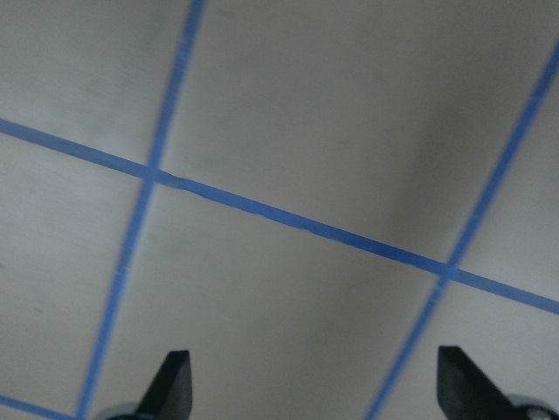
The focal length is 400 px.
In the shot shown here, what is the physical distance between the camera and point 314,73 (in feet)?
0.882

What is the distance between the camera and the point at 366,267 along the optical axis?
305mm

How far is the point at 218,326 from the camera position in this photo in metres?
0.322

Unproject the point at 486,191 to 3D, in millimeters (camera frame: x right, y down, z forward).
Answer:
(144, -11, 287)

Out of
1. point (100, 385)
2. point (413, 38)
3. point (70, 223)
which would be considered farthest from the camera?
point (100, 385)

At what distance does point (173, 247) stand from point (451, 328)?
8.85 inches

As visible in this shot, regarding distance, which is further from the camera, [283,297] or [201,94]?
[283,297]

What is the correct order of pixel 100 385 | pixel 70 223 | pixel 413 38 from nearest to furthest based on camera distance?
pixel 413 38 < pixel 70 223 < pixel 100 385

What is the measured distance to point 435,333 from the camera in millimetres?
318

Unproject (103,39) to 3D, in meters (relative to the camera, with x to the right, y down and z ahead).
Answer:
(-0.120, -0.111, 0.267)

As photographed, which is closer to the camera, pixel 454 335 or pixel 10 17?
pixel 10 17

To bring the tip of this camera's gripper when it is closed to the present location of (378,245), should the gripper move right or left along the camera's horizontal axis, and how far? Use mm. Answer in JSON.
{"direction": "right", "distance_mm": 59}

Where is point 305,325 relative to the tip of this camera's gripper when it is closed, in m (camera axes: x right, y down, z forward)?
(0.005, 0.034, 0.160)

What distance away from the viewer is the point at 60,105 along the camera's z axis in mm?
279

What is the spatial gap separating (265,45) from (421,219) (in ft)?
0.534

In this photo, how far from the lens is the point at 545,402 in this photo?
334mm

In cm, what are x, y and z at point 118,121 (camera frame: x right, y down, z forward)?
(-11.6, -6.0, 28.1)

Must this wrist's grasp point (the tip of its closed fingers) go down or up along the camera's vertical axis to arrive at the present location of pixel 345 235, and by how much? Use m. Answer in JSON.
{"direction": "up", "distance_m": 0.039}

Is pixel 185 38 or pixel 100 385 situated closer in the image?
pixel 185 38

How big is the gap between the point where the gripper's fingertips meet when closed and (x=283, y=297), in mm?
155

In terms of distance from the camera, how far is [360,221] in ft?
0.970

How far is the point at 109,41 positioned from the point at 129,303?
19.3cm

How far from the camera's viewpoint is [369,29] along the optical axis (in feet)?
0.855

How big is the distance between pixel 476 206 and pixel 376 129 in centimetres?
9.2

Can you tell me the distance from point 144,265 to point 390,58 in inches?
9.12

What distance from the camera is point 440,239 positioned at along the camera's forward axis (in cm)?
29.7

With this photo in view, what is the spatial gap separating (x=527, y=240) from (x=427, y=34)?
0.539 ft
